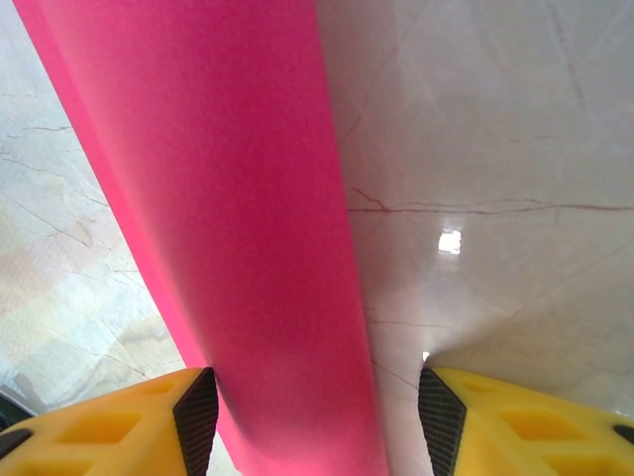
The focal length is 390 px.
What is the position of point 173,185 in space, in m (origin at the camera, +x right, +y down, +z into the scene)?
(-0.026, -0.010, 0.074)

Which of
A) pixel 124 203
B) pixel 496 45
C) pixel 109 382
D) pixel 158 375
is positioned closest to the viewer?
pixel 496 45

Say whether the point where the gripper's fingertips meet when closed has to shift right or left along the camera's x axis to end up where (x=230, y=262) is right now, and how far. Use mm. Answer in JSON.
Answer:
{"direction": "left", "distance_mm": 17}

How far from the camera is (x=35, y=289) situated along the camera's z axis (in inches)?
7.29

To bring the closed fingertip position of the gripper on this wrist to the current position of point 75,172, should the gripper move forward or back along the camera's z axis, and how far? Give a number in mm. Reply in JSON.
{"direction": "forward", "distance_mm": 26}

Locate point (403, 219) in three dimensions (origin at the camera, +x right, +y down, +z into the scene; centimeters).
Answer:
(1.7, -0.4, 7.4)

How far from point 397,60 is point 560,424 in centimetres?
6.5

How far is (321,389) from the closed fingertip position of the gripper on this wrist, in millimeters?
5

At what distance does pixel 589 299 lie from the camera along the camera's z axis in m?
0.06

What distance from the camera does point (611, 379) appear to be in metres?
0.07

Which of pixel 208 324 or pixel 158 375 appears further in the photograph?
pixel 158 375

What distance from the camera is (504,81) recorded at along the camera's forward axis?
0.181 ft

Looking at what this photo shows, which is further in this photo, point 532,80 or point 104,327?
point 104,327

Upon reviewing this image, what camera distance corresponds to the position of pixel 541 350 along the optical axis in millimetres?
73

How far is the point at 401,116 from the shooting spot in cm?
6.4

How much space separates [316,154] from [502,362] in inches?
2.22

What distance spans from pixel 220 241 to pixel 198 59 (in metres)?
0.03

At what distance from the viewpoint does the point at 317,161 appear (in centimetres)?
6.9

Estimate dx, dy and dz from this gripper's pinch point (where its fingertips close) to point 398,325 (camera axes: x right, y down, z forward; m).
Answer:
(0.018, -0.016, -0.005)

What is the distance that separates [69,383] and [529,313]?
262 millimetres

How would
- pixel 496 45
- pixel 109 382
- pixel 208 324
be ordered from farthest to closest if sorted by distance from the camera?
pixel 109 382
pixel 208 324
pixel 496 45

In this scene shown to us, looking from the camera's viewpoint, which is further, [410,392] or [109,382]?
[109,382]

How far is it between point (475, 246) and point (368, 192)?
0.072ft

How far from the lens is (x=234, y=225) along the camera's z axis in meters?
0.07

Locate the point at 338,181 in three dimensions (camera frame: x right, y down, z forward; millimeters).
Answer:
(5, -11, 73)

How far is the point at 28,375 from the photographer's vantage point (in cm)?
27.7
